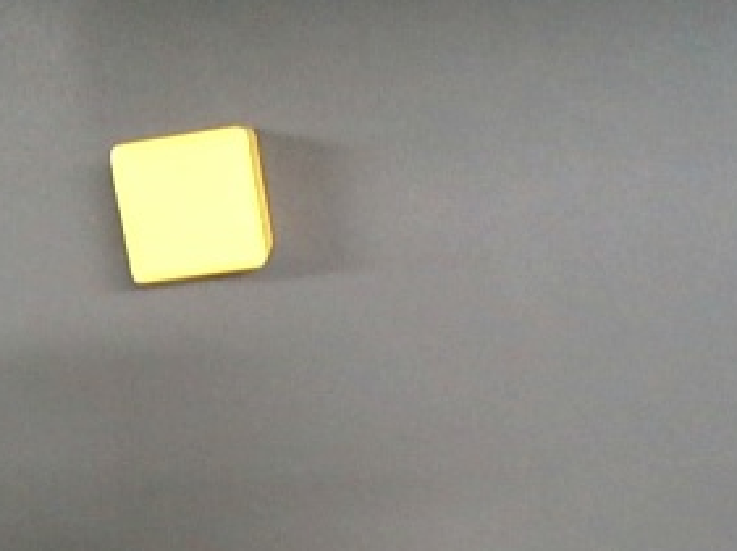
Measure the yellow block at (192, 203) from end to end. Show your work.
Real size ≈ 5.1 cm
Endpoints: (182, 133), (203, 276)
Size in pixels = √((203 - 182)² + (276 - 133)²) = 145 px
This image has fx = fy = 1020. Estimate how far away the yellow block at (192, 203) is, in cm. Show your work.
Depth = focal length × real size / size in pixels = 1020 × 5.1 / 145 = 35.9 cm
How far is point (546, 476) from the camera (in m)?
0.437
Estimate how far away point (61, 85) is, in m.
0.403
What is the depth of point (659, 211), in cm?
40.7
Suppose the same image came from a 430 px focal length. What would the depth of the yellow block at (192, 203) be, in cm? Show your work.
Depth = focal length × real size / size in pixels = 430 × 5.1 / 145 = 15.1 cm
